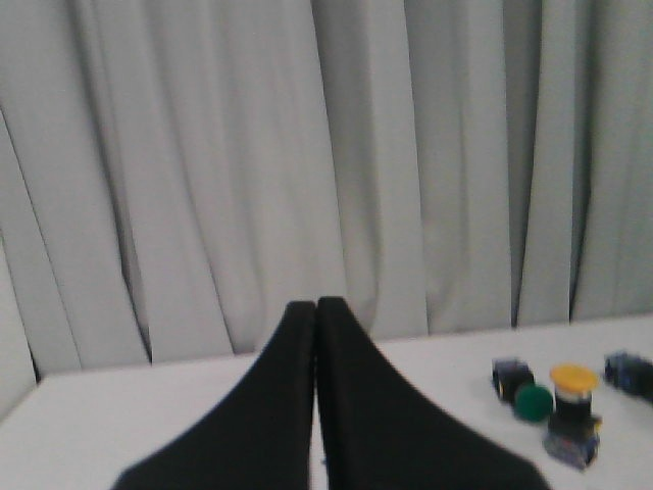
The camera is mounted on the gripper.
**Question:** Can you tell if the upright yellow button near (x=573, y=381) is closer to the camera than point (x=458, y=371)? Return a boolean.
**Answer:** true

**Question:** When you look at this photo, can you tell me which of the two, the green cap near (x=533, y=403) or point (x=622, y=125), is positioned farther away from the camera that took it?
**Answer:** point (x=622, y=125)

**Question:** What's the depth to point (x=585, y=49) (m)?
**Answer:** approximately 0.624 m

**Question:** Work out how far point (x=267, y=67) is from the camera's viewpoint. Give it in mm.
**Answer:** approximately 590 mm

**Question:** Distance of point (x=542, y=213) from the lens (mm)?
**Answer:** approximately 649 mm

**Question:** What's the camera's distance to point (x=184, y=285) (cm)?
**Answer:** approximately 65.2 cm

